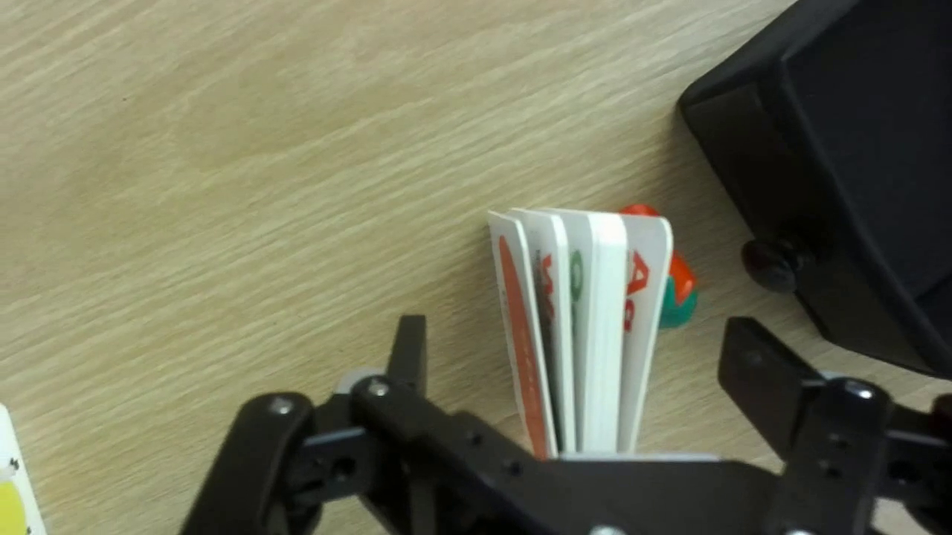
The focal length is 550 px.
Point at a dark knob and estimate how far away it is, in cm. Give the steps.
Location: (775, 258)
Endpoints: (745, 244), (796, 275)
Size in pixels = √((796 - 745)² + (275 - 244)²) = 60 px
Actual size ≈ 2.1 cm
Depth = focal length × actual size / size in pixels = 550 × 2.1 / 60 = 19.2 cm
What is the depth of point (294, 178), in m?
0.220
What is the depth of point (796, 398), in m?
0.125
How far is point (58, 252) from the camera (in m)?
0.218
